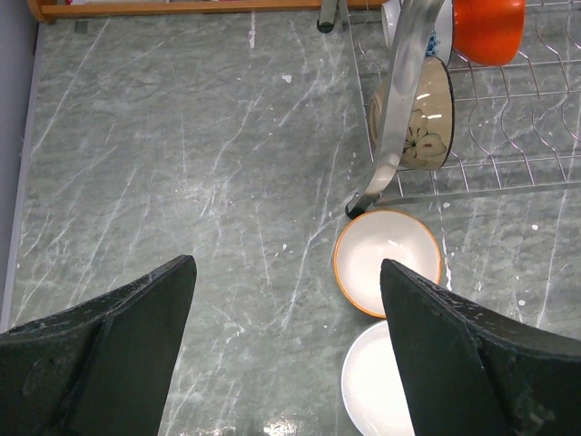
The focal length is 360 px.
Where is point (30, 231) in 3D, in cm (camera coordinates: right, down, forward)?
(-30.7, 1.2, 41.6)

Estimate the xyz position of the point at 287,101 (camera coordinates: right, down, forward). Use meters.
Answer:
(-0.003, -0.155, 0.460)

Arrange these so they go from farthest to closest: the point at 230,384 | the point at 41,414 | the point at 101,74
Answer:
the point at 101,74, the point at 230,384, the point at 41,414

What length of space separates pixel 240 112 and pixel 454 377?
0.424 meters

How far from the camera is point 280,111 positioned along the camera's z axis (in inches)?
17.97

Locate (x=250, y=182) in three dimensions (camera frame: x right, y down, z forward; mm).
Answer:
(-48, -47, 436)

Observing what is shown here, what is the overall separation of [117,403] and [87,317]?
0.077 ft

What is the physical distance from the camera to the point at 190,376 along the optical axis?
0.388 metres

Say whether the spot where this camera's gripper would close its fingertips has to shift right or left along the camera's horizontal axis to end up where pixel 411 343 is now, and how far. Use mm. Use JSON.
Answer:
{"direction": "right", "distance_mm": 38}

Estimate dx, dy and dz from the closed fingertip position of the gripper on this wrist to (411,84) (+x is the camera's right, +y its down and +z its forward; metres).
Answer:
(0.080, -0.109, 0.085)

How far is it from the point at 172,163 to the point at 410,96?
0.301 meters

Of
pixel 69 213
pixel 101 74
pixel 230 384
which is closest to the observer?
pixel 230 384

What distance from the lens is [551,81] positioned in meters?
0.478

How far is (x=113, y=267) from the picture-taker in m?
0.410

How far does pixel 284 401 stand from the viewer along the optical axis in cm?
38.6

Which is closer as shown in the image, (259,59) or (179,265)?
(179,265)

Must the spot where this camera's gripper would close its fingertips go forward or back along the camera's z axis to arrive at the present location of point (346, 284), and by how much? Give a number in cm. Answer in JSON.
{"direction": "forward", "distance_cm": 23.5}

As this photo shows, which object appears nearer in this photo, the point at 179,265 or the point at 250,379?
the point at 179,265

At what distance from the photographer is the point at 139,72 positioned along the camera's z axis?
1.517 ft

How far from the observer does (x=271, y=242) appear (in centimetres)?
42.1

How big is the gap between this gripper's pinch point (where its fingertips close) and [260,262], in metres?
0.271

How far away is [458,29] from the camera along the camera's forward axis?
1.274 ft

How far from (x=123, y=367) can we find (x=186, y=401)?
0.341 m

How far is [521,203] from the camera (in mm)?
440

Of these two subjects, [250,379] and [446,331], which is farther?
[250,379]

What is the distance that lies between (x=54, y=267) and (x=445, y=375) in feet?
1.467

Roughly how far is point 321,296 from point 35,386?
36.4 centimetres
